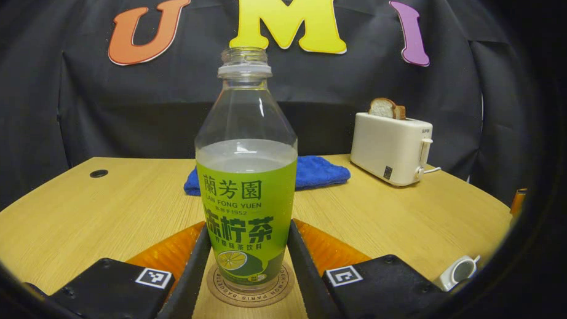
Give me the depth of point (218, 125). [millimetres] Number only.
96

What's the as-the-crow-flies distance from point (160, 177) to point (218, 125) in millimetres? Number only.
368

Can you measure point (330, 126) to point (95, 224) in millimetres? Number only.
594

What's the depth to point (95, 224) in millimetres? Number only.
172

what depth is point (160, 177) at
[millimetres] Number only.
371

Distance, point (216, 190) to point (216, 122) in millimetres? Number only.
41

